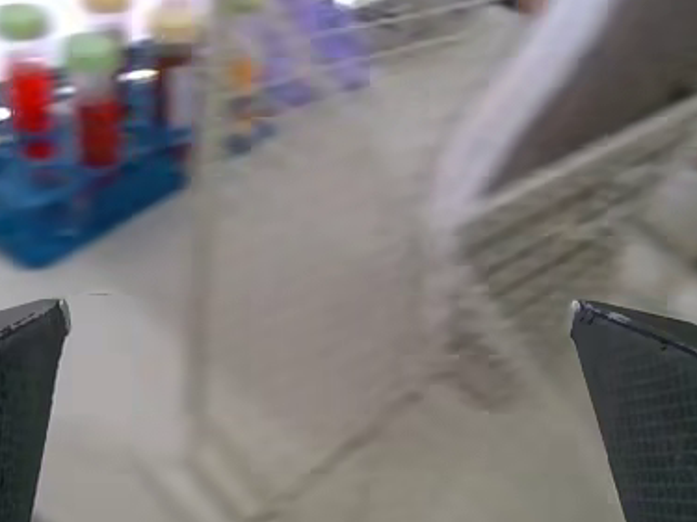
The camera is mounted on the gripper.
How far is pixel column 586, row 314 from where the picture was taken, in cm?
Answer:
10 cm.
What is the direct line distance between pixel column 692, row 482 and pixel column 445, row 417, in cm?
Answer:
29 cm.
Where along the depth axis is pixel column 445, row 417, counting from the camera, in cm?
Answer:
36 cm.
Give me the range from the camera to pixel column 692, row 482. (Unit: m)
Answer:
0.08 m.
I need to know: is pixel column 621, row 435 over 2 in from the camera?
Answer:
Yes.
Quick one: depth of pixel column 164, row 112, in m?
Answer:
0.46 m.
